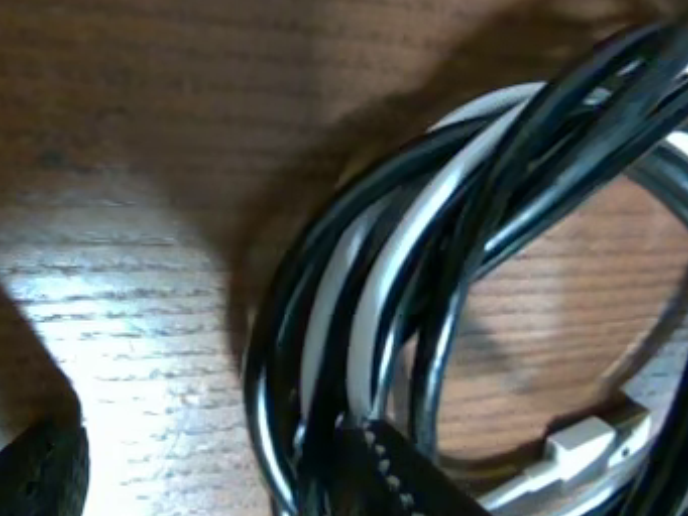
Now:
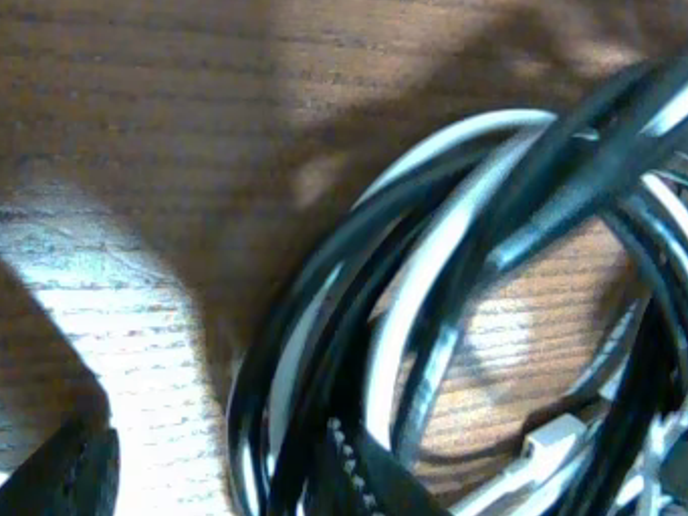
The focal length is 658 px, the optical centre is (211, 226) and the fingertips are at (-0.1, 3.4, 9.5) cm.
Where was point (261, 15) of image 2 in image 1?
out of view
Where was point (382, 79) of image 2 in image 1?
[449, 44]
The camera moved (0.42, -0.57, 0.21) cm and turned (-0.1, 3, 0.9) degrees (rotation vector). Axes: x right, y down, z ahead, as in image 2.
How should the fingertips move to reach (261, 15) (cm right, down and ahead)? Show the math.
In image 1: out of view, so can't triangulate
Estimated depth ≈ 7.8 cm
Right of the camera = (x − centre x) × depth / focal length = (261 − 211) × 7.8 / 658 = 0.6 cm
Down from the camera = (y − centre y) × depth / focal length = (15 − 226) × 7.8 / 658 = -2.5 cm
Offset = (right, down, depth) − fingertips = (0.6, -2.5, 7.8) − (-0.1, 3.4, 9.5) = (0.7, -5.9, -1.7) cm
Would closing now pinch that exact spot? no
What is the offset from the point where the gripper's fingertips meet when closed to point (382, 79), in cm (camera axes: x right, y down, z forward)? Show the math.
In image 1: (449, 44)
Lens distortion: small
Corrected for the turn = (449, 44) rotated by (0.1, -3, -0.9) degrees = (408, 43)
Disparity in y = 43 − 79 = -36 px
Pixels from centre = 43 − 226 = -183 px
Depth = (focal length × move down − pixels from centre × move ahead) / disparity = (658 × (-0.57) − (-183) × 0.21) / (-36) = (-375.06 − (-38.43)) / (-36) = -336.63 / (-36) = 9.4 cm
Right of the camera = (x − centre x) × depth / focal length = (382 − 211) × 9.4 / 658 = 2.4 cm
Down from the camera = (y − centre y) × depth / focal length = (79 − 226) × 9.4 / 658 = -2.1 cm
Offset = (right, down, depth) − fingertips = (2.4, -2.1, 9.4) − (-0.1, 3.4, 9.5) = (2.5, -5.5, -0.1) cm
Would closing now pinch that exact spot? no
